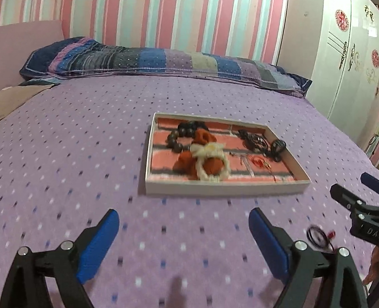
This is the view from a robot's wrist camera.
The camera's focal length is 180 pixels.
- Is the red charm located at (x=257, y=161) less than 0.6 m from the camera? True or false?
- True
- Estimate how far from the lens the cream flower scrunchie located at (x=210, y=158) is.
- 0.305 m
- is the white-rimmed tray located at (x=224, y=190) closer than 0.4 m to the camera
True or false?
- True
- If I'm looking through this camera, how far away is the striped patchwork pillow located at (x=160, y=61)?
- 0.939 m
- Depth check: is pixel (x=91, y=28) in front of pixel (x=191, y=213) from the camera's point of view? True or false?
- False
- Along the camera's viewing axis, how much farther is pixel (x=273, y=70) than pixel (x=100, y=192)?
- 1.021 m
